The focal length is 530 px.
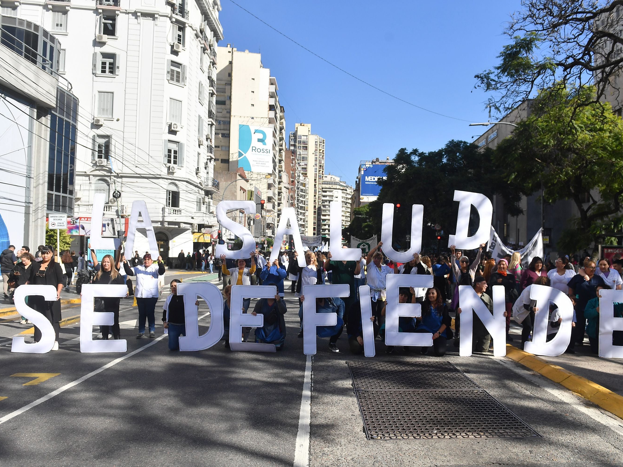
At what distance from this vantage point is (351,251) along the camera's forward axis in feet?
32.8

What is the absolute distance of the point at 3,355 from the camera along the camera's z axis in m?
9.08

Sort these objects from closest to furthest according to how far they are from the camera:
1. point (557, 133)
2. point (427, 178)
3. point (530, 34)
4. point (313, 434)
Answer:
1. point (313, 434)
2. point (530, 34)
3. point (557, 133)
4. point (427, 178)

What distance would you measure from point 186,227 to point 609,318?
41.4 metres

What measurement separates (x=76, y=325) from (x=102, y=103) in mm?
34351

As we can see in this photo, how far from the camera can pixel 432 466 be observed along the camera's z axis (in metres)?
4.55

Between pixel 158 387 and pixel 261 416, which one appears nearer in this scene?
pixel 261 416

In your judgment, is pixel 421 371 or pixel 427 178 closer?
pixel 421 371

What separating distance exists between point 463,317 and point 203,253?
38.9m

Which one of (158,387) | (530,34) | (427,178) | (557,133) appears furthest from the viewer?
(427,178)

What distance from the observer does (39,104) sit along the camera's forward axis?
1004 inches

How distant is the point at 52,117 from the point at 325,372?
24868mm

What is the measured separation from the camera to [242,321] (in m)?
9.29

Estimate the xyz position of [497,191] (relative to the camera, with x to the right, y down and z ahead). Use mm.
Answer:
(15262, -3424, 43384)

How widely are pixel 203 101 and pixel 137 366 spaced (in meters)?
46.7

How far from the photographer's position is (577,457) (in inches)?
188

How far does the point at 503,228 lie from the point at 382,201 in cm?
1205

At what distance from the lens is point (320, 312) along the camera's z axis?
9421mm

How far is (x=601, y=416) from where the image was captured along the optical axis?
6.08 meters

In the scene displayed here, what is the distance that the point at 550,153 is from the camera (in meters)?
23.5

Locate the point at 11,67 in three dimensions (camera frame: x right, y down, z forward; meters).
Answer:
(-12.54, -6.95, 22.38)

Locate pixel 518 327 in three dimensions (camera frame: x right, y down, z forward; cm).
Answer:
(519, 237, 1324)

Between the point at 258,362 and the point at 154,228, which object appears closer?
the point at 258,362
